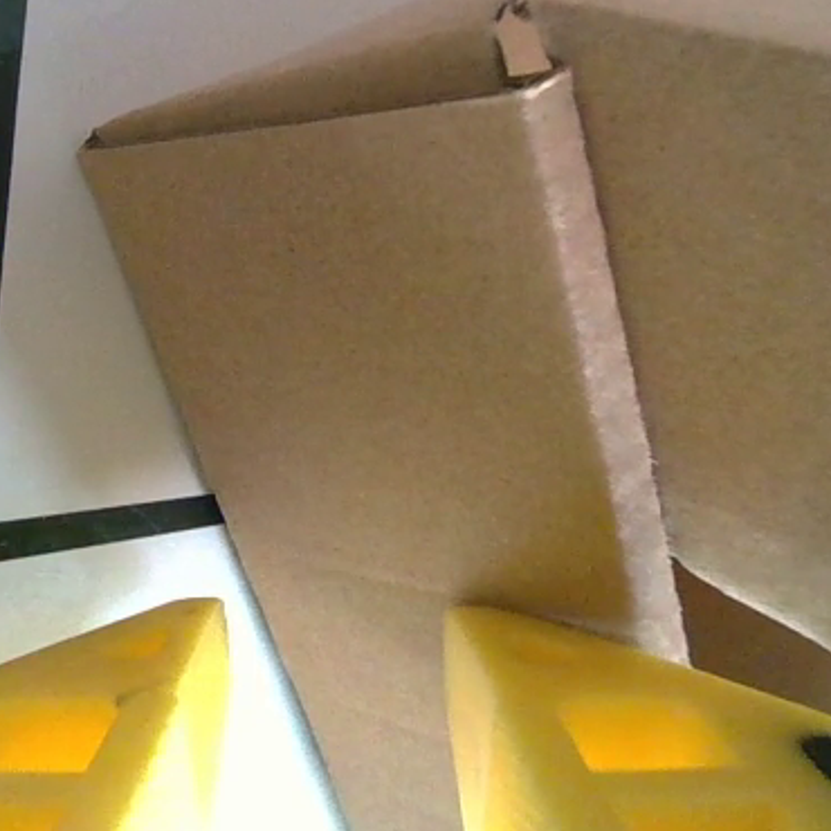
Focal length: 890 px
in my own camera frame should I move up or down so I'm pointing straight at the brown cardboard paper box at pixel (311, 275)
Up from the camera's view.
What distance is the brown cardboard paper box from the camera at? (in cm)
Estimated at 7.7 cm.
